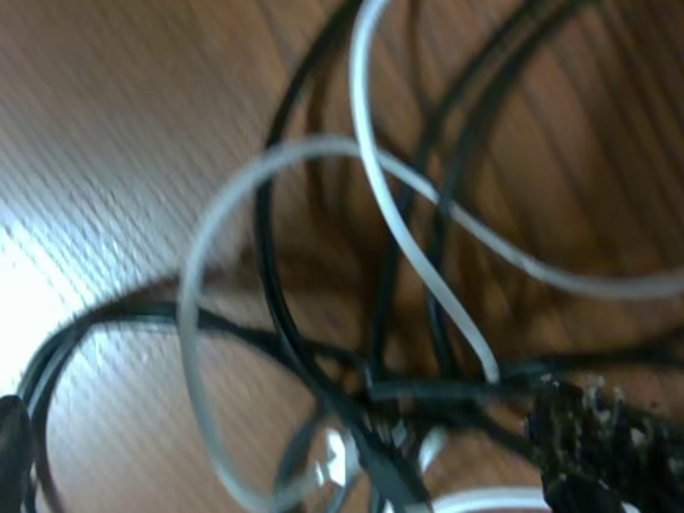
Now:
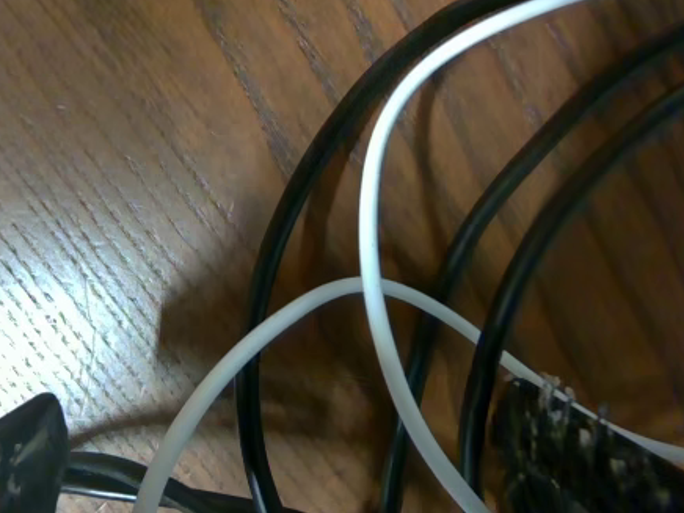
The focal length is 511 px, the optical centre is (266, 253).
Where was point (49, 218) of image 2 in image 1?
[105, 112]
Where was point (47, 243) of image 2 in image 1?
[104, 133]
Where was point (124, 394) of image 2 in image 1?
[163, 257]
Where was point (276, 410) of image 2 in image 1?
[285, 269]
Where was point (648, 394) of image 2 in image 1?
[582, 254]
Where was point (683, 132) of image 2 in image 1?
[605, 37]
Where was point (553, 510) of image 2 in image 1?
on the gripper
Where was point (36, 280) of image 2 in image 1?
[94, 163]
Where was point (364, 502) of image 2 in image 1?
[355, 347]
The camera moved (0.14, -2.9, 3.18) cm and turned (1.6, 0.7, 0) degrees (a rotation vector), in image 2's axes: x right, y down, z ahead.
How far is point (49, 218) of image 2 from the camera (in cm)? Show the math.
Match in image 1: (105, 112)
Lens distortion: small
With the camera's turn undone = (105, 112) rotated by (-1.6, -0.7, 0) degrees = (99, 127)
Shift in y = 127 - 218 = -91 px
Pixels from centre = 127 - 253 = -126 px
Depth = (focal length * move down - pixels from centre * move ahead) / shift = (511 * (-2.9) - (-126) * 3.18) / (-91) = (-1481.9 - (-400.68)) / (-91) = -1081.22 / (-91) = 11.9 cm
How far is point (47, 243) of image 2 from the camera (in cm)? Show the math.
Match in image 1: (104, 133)
Lens distortion: small
With the camera's turn undone = (104, 133) rotated by (-1.6, -0.7, 0) degrees = (98, 148)
Shift in y = 148 - 243 = -95 px
Pixels from centre = 148 - 253 = -105 px
Depth = (focal length * move down - pixels from centre * move ahead) / shift = (511 * (-2.9) - (-105) * 3.18) / (-95) = (-1481.9 - (-333.9)) / (-95) = -1148 / (-95) = 12.1 cm
